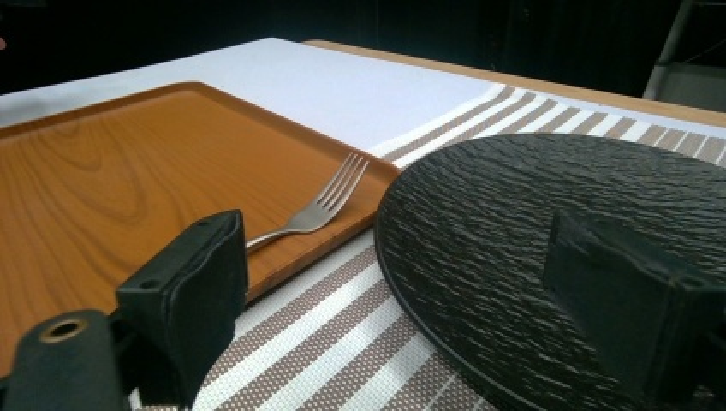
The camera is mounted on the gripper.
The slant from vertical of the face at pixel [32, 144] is 89 deg.
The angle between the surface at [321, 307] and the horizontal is 1 deg.
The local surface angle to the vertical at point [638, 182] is 77 deg.
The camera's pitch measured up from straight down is 55 deg.
